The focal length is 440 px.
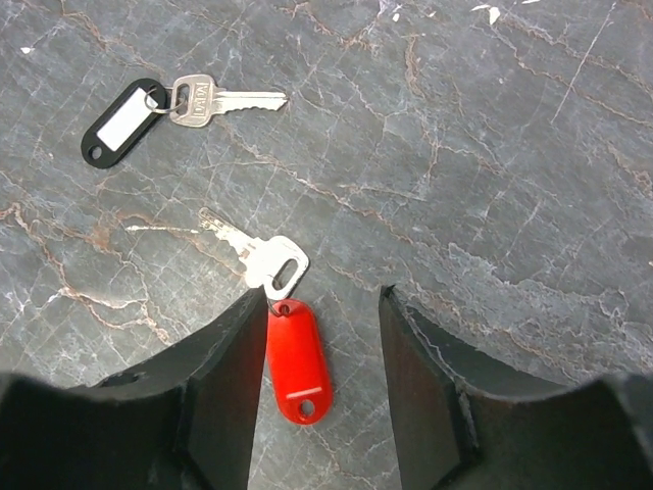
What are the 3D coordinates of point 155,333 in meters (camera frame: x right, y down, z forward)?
(-0.071, 0.037, 0.184)

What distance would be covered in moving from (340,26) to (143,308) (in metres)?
0.151

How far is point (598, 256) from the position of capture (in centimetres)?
17.0

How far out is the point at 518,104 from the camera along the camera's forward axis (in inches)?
7.22

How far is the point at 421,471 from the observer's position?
82mm

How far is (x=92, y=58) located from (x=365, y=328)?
0.180 meters

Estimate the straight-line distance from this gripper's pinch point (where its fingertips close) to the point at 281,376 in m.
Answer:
0.042

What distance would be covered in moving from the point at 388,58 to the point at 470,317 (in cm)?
11.6

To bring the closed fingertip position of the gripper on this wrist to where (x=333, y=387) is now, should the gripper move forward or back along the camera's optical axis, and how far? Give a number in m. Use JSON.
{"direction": "forward", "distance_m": 0.023}

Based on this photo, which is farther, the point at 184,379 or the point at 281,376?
the point at 281,376

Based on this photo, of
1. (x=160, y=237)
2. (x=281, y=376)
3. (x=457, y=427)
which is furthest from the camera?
(x=160, y=237)

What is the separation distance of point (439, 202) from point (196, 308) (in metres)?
0.109

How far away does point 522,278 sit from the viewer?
17.2 cm

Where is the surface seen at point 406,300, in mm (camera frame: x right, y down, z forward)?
(32, 22, 175)

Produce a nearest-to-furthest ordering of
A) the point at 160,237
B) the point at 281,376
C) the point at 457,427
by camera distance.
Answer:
the point at 457,427, the point at 281,376, the point at 160,237

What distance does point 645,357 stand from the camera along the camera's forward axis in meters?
0.162

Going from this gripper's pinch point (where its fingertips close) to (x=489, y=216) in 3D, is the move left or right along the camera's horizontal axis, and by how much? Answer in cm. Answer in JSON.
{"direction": "right", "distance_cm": 6.7}

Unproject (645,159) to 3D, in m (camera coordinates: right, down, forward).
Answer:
(0.127, -0.034, 0.174)

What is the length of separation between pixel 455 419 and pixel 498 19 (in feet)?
0.614

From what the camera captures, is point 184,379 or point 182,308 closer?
point 184,379

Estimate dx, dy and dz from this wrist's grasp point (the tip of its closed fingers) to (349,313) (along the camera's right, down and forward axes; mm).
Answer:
(10, 10, 27)

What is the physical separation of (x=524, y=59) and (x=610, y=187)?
0.210ft

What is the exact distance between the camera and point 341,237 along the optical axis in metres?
0.182

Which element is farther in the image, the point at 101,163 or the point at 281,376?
the point at 101,163

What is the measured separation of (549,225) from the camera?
0.570ft

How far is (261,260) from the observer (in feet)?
0.604

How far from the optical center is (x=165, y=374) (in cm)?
7.8
